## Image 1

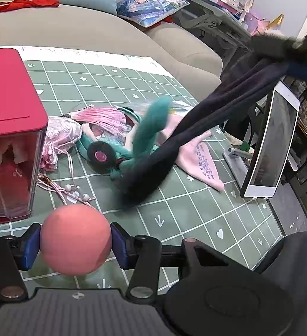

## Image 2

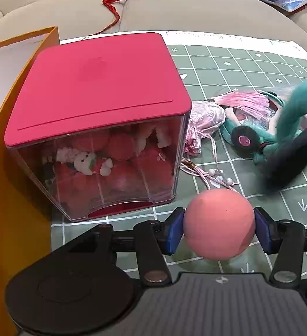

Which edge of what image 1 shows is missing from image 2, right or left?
right
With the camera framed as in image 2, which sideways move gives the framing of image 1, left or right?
right
